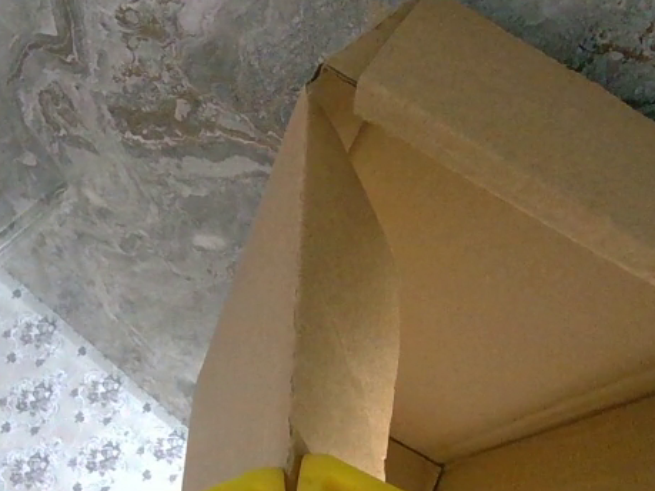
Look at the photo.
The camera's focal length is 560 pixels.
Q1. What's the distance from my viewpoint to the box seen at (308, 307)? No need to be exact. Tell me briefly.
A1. The box seen at (308, 307) sits 11 cm from the camera.

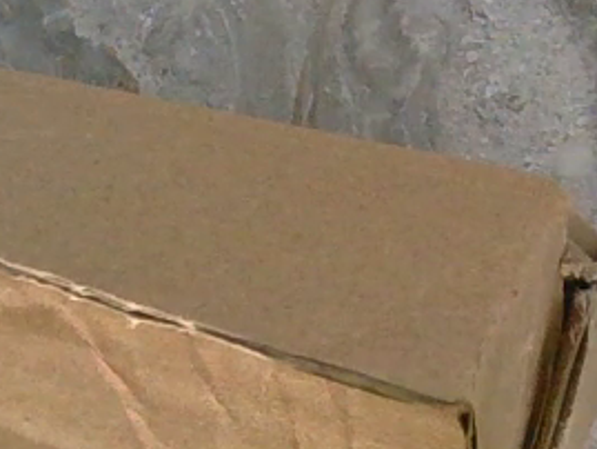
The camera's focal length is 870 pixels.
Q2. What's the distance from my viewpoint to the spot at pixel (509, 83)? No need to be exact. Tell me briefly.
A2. The spot at pixel (509, 83) sits 27 cm from the camera.

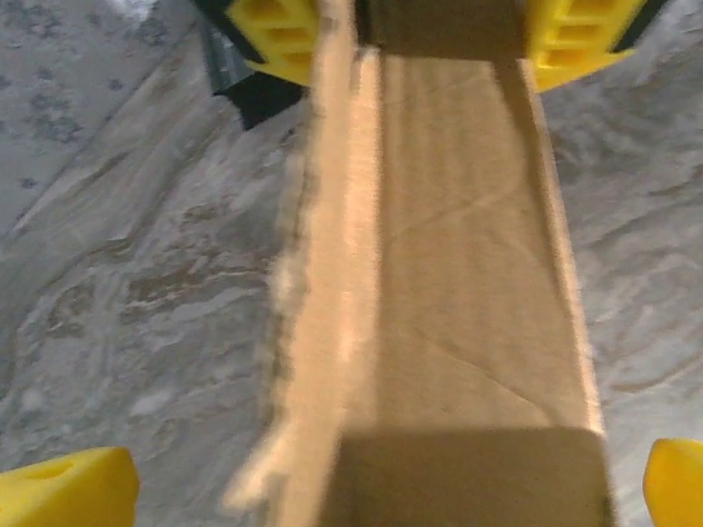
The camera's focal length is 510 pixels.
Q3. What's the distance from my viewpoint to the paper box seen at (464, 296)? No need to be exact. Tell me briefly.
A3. The paper box seen at (464, 296) sits 10 cm from the camera.

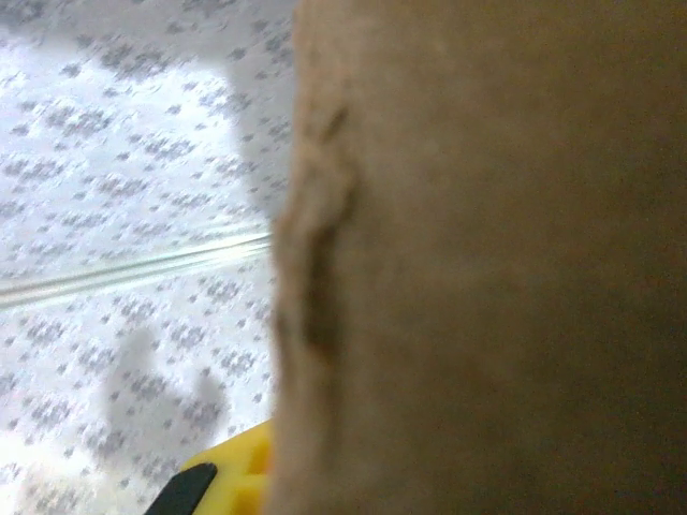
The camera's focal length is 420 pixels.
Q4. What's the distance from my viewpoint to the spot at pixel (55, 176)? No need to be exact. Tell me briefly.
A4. The spot at pixel (55, 176) sits 43 cm from the camera.

